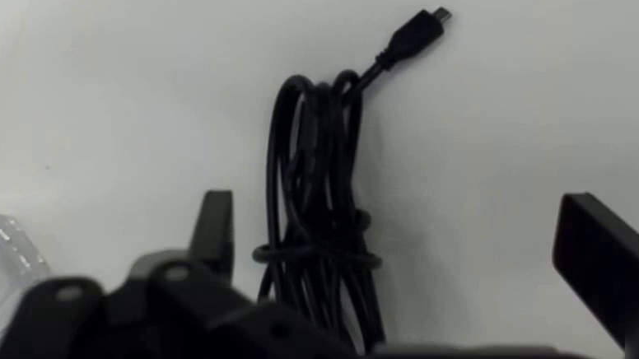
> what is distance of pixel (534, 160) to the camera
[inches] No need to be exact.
10 inches
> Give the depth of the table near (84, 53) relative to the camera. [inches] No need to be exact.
10 inches
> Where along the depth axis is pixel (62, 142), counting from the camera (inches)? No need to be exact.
10 inches
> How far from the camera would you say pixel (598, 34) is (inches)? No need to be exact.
9 inches
